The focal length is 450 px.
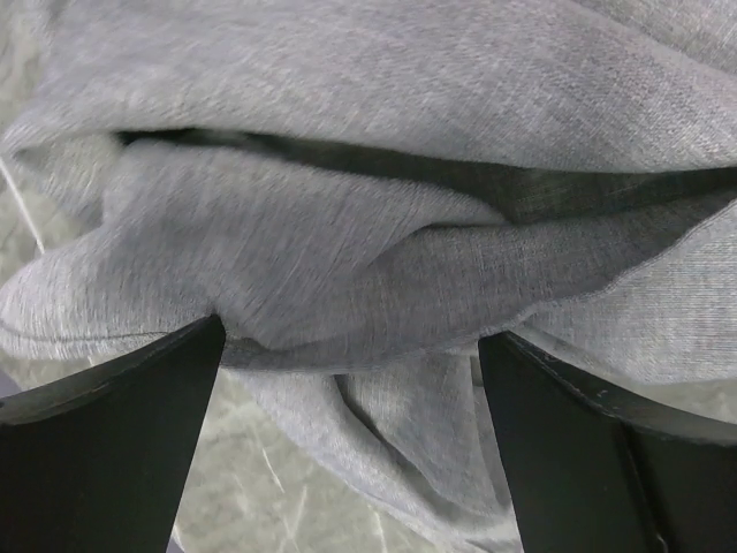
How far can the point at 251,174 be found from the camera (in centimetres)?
14.0

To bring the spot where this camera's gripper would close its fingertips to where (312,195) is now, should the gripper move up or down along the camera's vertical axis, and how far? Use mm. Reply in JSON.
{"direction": "up", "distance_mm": 43}

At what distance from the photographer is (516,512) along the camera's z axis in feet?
0.382

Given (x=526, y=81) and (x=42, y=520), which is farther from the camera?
(x=526, y=81)

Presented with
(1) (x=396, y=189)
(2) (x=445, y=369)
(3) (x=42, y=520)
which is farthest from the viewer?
(2) (x=445, y=369)

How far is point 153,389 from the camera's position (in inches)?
4.15

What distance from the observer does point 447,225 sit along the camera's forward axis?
147 millimetres

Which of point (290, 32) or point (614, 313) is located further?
point (614, 313)

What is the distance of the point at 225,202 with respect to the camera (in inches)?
5.52

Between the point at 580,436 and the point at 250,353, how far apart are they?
0.103m

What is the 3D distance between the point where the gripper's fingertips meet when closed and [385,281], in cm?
2.2

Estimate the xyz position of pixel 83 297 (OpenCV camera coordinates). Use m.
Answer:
(-0.090, 0.006, 0.141)

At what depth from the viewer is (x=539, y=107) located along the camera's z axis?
4.35 inches

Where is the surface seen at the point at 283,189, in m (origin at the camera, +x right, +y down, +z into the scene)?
(-0.026, -0.028, 0.139)

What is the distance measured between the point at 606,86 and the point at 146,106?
11.9 centimetres

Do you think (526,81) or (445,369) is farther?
(445,369)

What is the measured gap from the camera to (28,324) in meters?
0.145

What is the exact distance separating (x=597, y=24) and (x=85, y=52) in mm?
139

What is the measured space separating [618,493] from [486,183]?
0.105m

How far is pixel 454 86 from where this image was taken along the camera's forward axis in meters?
0.111

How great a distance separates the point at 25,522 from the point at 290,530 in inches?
8.40

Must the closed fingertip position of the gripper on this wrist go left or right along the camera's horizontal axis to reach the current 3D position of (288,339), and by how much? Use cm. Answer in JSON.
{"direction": "left", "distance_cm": 1.9}

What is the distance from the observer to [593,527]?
0.077 metres

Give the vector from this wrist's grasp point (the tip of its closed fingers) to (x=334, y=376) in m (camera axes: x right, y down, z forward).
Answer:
(-0.007, 0.020, 0.028)

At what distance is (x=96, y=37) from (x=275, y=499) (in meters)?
0.226

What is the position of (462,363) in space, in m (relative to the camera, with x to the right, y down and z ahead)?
(0.036, 0.032, 0.171)

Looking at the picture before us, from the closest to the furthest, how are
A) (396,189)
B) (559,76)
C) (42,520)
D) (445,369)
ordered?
(42,520) < (559,76) < (396,189) < (445,369)
